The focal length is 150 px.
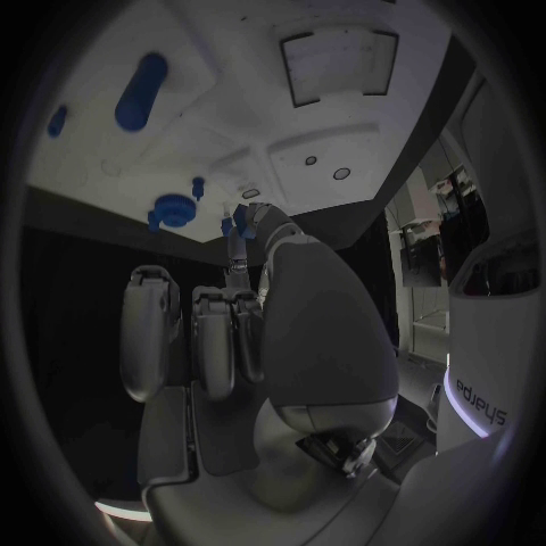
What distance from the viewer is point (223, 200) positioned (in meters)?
0.210

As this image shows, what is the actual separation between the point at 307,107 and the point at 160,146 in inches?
5.14

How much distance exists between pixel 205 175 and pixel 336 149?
0.146 meters

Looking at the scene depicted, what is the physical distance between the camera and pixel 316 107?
0.309 feet

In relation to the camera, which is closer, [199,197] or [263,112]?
[263,112]

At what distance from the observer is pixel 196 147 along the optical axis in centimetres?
11.5

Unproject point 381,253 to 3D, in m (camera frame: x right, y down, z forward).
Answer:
(1.041, -0.146, 1.194)

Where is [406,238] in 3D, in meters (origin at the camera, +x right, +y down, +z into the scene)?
(1.302, -0.262, 1.093)

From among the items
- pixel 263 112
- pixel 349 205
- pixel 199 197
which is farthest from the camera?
pixel 349 205

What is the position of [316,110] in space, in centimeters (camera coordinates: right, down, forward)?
(4.0, -10.9, 9.7)

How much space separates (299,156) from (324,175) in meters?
0.050

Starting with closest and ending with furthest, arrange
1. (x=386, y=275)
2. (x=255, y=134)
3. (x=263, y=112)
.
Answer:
(x=263, y=112) < (x=255, y=134) < (x=386, y=275)

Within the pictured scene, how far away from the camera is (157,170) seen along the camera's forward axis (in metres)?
0.123

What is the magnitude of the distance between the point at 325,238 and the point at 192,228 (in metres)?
0.385

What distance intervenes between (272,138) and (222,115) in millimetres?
50

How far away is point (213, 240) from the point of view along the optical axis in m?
0.366

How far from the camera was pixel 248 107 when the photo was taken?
91 millimetres

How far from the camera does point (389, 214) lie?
4.264 feet

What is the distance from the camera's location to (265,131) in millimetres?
115

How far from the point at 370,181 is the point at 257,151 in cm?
17.0

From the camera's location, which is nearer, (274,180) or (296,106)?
(296,106)

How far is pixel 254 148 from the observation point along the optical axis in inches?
5.21

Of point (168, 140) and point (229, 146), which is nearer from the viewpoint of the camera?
point (168, 140)
